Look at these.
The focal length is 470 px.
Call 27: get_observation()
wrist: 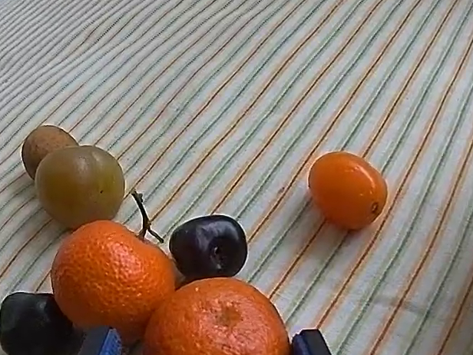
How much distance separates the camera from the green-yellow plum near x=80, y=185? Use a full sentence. Measured from the camera, the green-yellow plum near x=80, y=185 is 16.5 centimetres away.
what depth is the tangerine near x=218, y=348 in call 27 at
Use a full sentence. The camera sees the tangerine near x=218, y=348 in call 27 at a depth of 10.7 centimetres.
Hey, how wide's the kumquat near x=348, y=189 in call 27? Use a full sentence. The true width of the kumquat near x=348, y=189 in call 27 is 2.8 centimetres.
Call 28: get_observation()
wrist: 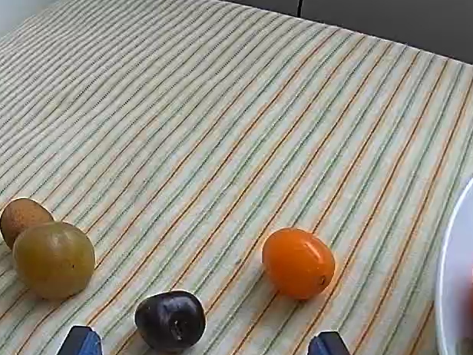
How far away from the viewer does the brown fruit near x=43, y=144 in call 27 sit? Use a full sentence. The brown fruit near x=43, y=144 in call 27 has a depth from the camera of 18.8 centimetres.
